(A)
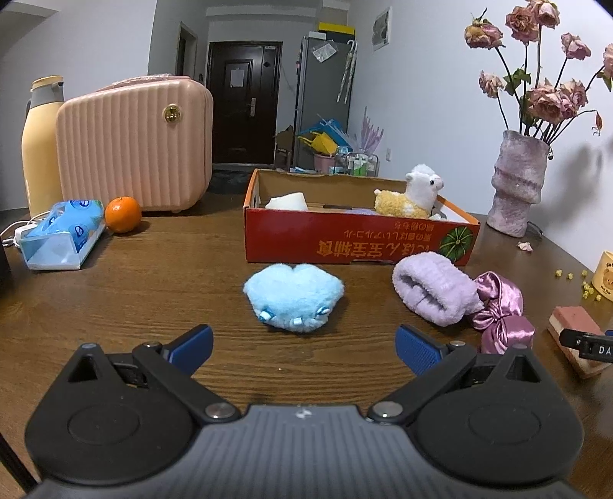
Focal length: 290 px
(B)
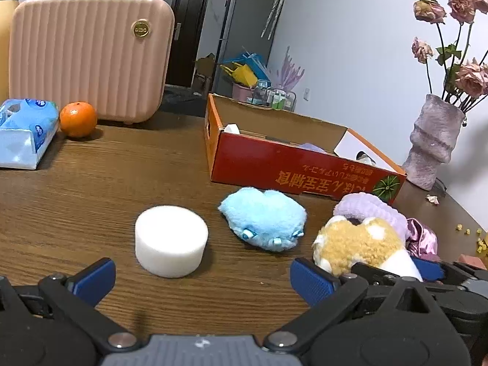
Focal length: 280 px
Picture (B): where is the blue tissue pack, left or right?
left

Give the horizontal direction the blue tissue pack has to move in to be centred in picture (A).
right

